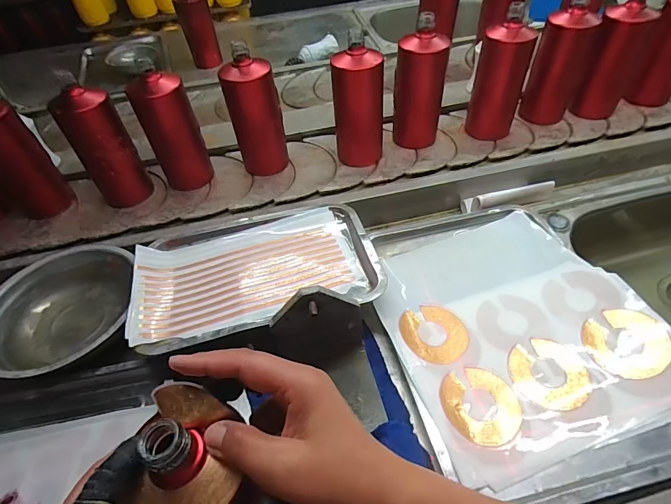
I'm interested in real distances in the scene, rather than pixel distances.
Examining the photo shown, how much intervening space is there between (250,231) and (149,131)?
24.1 cm

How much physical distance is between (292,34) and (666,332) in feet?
4.010

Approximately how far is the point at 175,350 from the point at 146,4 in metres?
1.453

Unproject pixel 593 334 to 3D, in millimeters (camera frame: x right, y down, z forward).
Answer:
(308, 98, 467)

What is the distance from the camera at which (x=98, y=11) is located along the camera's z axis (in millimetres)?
1371

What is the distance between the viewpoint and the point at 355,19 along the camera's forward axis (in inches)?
49.27

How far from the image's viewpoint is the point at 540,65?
2.339 ft

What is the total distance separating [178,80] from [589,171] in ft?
2.320

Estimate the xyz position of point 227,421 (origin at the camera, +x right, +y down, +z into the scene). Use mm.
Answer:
(-66, 104, 240)

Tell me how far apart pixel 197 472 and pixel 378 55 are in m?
0.581

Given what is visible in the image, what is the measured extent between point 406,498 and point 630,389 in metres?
0.336

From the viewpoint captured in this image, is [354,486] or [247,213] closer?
[354,486]

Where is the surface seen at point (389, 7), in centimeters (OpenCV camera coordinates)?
(17.7, -79.5, 127.4)

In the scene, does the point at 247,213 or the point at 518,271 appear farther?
the point at 247,213

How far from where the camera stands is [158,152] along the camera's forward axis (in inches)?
25.74

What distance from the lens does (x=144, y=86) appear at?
1.899ft

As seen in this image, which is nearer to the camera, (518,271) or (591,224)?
(518,271)

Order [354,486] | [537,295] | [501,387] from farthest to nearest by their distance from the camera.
[537,295] → [501,387] → [354,486]

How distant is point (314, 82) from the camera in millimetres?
928

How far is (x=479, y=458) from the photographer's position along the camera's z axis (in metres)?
0.379

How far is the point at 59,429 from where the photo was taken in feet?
1.490

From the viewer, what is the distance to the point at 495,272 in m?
0.554

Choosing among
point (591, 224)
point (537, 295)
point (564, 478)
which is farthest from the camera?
point (591, 224)
